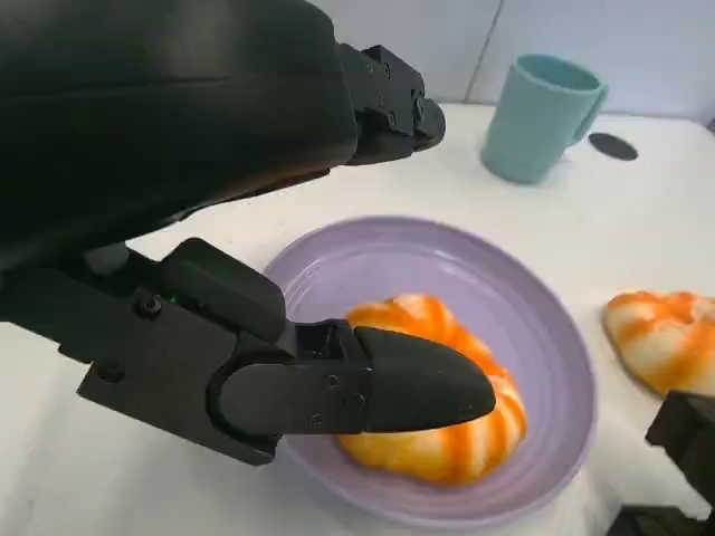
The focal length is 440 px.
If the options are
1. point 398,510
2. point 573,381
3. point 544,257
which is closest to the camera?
point 398,510

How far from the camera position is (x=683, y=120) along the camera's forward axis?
25.74 inches

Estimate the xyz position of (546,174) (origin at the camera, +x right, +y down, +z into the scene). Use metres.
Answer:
(0.193, -0.101, 0.462)

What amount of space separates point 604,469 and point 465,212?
9.13 inches

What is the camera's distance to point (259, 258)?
1.053 ft

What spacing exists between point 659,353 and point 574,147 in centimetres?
33.6

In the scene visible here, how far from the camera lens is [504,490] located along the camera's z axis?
0.22 meters

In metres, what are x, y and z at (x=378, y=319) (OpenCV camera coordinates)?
(0.008, 0.029, 0.250)

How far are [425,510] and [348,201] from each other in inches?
10.08

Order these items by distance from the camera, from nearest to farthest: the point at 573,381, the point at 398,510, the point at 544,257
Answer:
the point at 398,510
the point at 573,381
the point at 544,257

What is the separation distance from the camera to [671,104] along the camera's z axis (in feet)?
2.05

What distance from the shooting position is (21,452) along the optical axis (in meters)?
0.21

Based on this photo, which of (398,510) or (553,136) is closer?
(398,510)

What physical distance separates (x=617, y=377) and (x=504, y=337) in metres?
0.08

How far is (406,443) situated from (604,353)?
0.19 metres

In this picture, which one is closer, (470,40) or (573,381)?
(573,381)

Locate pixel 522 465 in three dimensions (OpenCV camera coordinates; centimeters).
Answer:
(8.5, 10.5, 23.3)

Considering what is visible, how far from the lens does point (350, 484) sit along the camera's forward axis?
0.21 m

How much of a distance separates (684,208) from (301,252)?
0.44 meters

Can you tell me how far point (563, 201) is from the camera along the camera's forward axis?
445 mm

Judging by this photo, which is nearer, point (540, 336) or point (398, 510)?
point (398, 510)

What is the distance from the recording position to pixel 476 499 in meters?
0.21

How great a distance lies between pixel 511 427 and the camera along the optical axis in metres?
0.22
